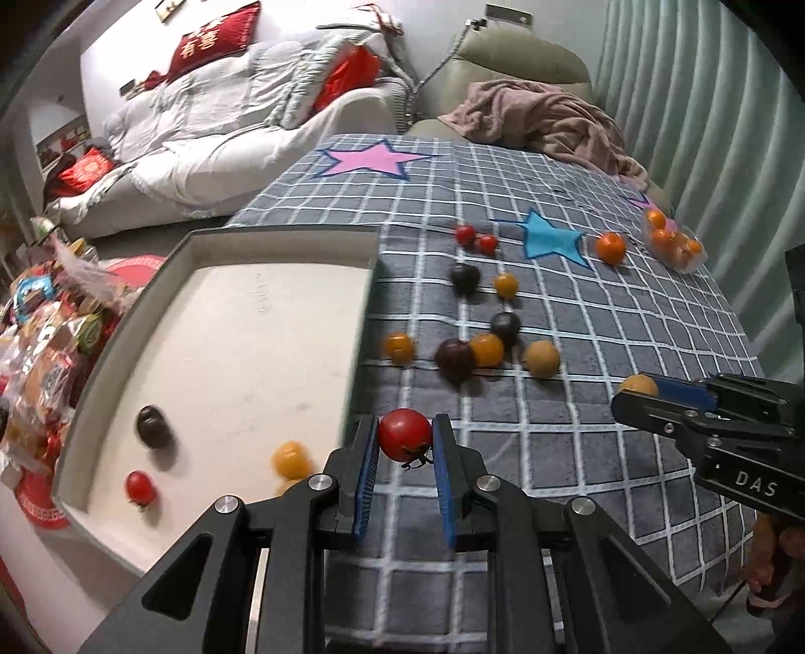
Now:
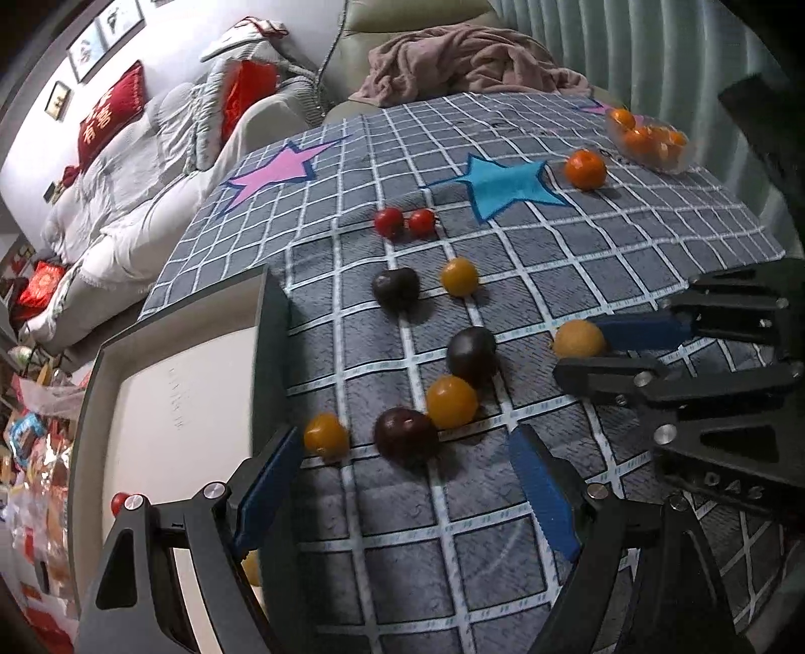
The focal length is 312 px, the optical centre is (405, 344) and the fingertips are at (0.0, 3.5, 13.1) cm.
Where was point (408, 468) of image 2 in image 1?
[451, 381]
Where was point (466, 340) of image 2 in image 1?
[505, 318]
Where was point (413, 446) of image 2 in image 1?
[459, 367]
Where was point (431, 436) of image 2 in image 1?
[470, 367]
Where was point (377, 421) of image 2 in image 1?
[440, 345]
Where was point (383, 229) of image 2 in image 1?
[460, 238]
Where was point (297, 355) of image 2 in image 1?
[379, 295]
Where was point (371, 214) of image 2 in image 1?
[452, 224]
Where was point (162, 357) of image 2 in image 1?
[247, 262]
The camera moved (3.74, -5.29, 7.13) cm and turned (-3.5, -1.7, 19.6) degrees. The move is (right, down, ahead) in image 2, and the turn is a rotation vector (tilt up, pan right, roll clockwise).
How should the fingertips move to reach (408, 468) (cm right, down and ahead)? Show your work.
In image 1: (451, 381)
Lens distortion: small
With the camera's turn undone = (451, 381) rotated by (3.5, 1.7, -19.6) degrees = (467, 343)
Shift in y = 343 - 468 = -125 px
Pixels from centre = 343 - 344 = -1 px
Depth = (focal length × move down - pixels from centre × move ahead) / shift = (312 × (-5.29) - (-1) × 7.13) / (-125) = (-1650.48 - (-7.13)) / (-125) = -1643.35 / (-125) = 13.1 cm
Right of the camera ≈ 0.1 cm
Down from the camera ≈ 5.5 cm
From the fingertips = (right, down, depth) - fingertips = (0.1, 5.5, 13.1) - (0.0, 3.5, 13.1) = (0.1, 2.0, 0.0) cm
Would closing now pinch that exact spot? no
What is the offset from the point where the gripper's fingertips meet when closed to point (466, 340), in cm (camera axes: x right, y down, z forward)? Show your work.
In image 1: (505, 318)
Lens distortion: small
With the camera's turn undone = (505, 318) rotated by (3.5, 1.7, -19.6) degrees = (498, 264)
Shift in y = 264 - 340 = -76 px
Pixels from centre = 264 - 344 = -80 px
Depth = (focal length × move down - pixels from centre × move ahead) / shift = (312 × (-5.29) - (-80) × 7.13) / (-76) = (-1650.48 - (-570.4)) / (-76) = -1080.08 / (-76) = 14.2 cm
Right of the camera = (x - centre x) × depth / focal length = (466 - 405) × 14.2 / 312 = 2.8 cm
Down from the camera = (y - centre y) × depth / focal length = (340 - 344) × 14.2 / 312 = -0.2 cm
From the fingertips = (right, down, depth) - fingertips = (2.8, -0.2, 14.2) - (0.0, 3.5, 13.1) = (2.8, -3.7, 1.1) cm
Would closing now pinch that exact spot? no
